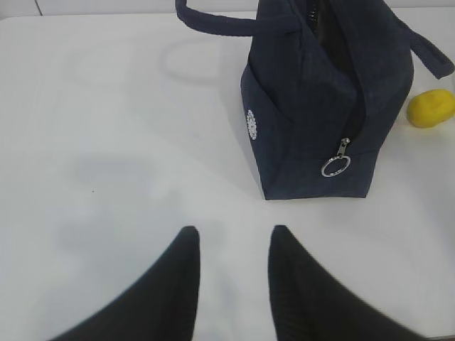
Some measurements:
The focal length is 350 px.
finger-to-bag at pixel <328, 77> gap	223mm
